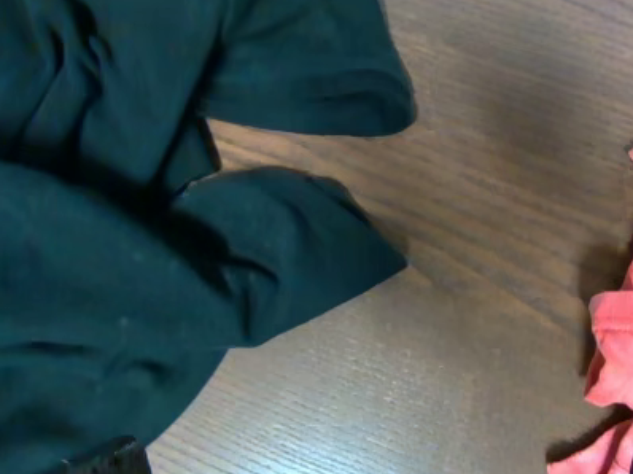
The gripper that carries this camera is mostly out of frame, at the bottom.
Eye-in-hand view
Q1. What's the remaining forward stroke to the dark garment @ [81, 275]?
A) 147 millimeters
B) 56 millimeters
C) 90 millimeters
D) 239 millimeters
A1. A

Q2. What's the sideways correction so the jaws line up with the dark garment?
A) right by 146 millimeters
B) left by 146 millimeters
A2. B

